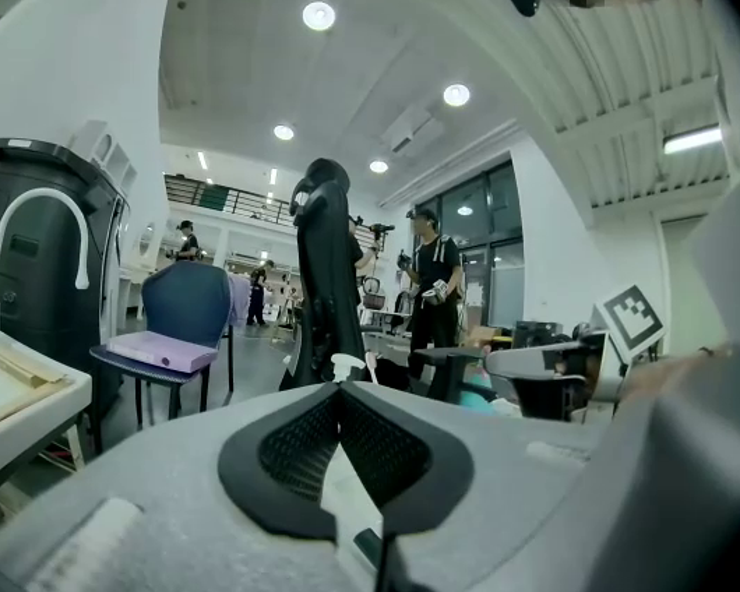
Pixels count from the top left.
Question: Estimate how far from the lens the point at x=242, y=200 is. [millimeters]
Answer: about 4770 mm

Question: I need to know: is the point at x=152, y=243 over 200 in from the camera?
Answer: no

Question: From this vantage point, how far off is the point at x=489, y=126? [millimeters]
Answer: about 3760 mm

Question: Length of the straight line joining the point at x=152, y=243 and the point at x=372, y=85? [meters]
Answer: about 5.183 m

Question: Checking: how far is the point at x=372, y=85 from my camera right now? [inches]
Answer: about 126.3 in

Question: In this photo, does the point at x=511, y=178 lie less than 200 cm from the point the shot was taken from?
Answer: no

